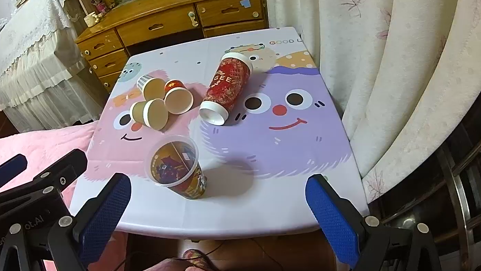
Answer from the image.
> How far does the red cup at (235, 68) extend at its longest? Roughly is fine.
20 centimeters
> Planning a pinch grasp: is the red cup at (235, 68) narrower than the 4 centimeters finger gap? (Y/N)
N
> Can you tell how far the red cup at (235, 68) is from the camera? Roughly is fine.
52 centimeters
